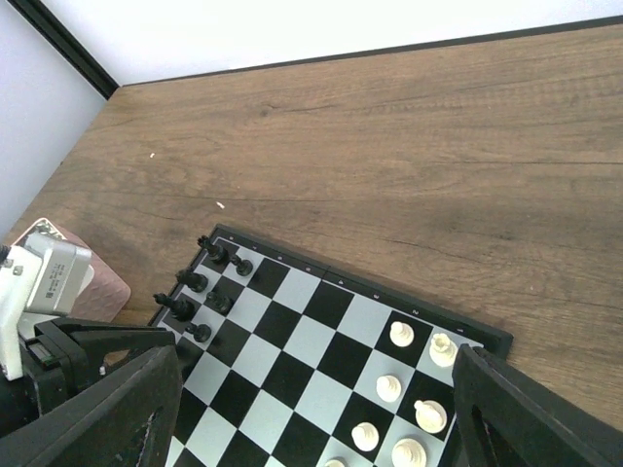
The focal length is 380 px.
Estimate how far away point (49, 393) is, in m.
0.198
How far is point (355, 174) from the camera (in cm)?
38.0
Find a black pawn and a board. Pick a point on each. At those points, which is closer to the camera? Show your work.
Black pawn: at (196, 281), depth ≈ 34.7 cm
Board: at (279, 383), depth ≈ 27.9 cm
Comparison: 27.9 < 34.7
Answer: board
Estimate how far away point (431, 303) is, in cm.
28.6
